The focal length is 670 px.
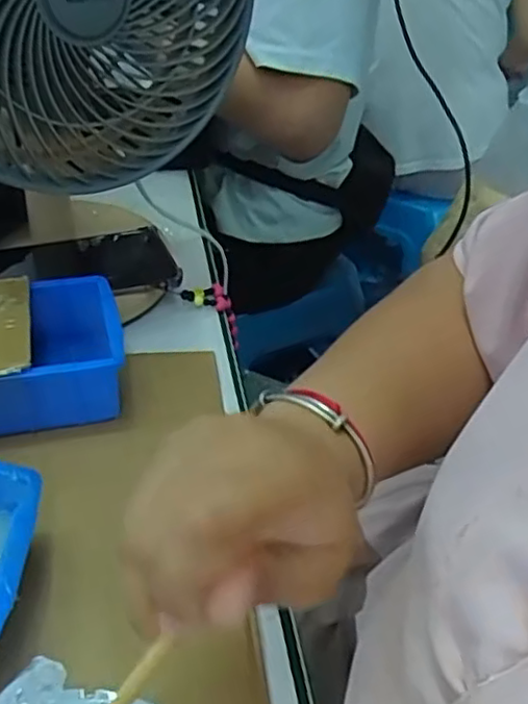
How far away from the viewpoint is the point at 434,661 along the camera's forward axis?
0.23m

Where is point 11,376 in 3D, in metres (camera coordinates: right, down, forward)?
(-0.141, 0.013, 0.370)

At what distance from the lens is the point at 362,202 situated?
3.106 feet

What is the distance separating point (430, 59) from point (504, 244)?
955 mm

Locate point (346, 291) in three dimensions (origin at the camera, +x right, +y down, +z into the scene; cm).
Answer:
(12.4, -9.4, 102.8)

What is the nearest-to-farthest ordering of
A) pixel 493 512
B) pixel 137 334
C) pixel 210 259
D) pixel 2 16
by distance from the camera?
1. pixel 493 512
2. pixel 2 16
3. pixel 137 334
4. pixel 210 259

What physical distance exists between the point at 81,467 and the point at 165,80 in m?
0.24

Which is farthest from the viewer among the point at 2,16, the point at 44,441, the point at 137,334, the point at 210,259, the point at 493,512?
the point at 210,259

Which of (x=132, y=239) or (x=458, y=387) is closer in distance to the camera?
(x=458, y=387)

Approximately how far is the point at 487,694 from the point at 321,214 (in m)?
0.74

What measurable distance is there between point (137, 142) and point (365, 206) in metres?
0.59

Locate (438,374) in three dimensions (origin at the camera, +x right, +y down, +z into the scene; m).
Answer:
(0.085, 0.010, 0.336)

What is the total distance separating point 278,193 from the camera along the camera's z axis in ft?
2.81

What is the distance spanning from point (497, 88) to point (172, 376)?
1.03m

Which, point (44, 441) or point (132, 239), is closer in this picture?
point (44, 441)

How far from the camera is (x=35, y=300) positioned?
0.44 m

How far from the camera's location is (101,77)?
37.9 cm

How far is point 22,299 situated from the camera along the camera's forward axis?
416 millimetres

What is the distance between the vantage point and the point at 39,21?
1.120 feet

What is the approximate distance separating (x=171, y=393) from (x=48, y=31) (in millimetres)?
242

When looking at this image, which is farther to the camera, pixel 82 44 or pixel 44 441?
pixel 44 441

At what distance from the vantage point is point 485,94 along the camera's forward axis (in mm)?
1237

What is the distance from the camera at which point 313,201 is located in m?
0.89
